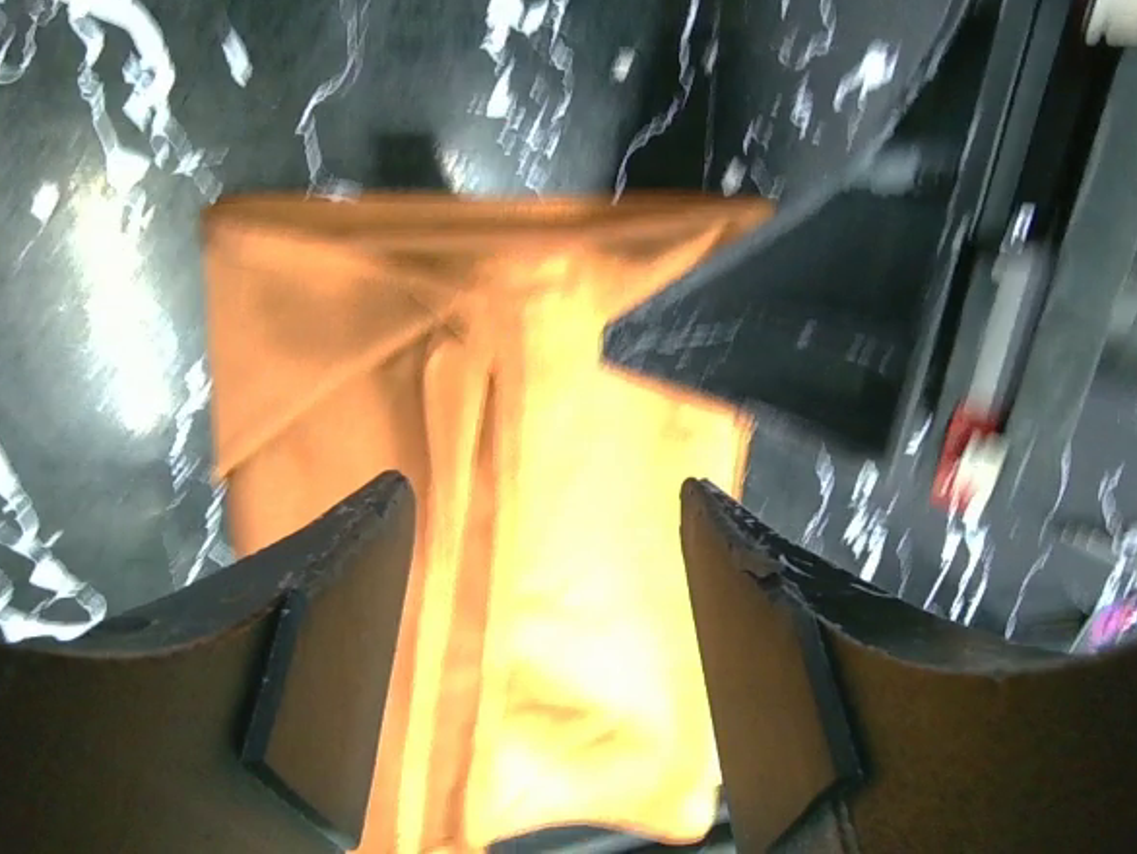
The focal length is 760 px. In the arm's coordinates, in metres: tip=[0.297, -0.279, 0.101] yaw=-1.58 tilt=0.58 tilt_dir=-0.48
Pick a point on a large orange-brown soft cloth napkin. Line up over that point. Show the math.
Large orange-brown soft cloth napkin: at (412, 334)
Going straight down, the gripper lands at: (478, 376)
Gap right in the image ~ -0.018 m
Gap up in the image ~ 0.014 m
Image right, in the arm's axes = (cos(yaw), sin(yaw)) = (cos(-1.58), sin(-1.58)) = (-0.009, -1.000)
Image up, in the arm's axes = (-sin(yaw), cos(yaw)) = (1.000, -0.009)
Move = gap right * image right + gap up * image up = -0.018 * (-0.009, -1.000) + 0.014 * (1.000, -0.009) = (0.014, 0.018) m
Target = tip + move = (0.297, -0.279) + (0.014, 0.018) = (0.311, -0.261) m
Distance to move = sqrt(0.014**2 + 0.018**2) = 0.023 m
Lined up before the move (within 0.02 m)? 0.023 >= 0.02, so no
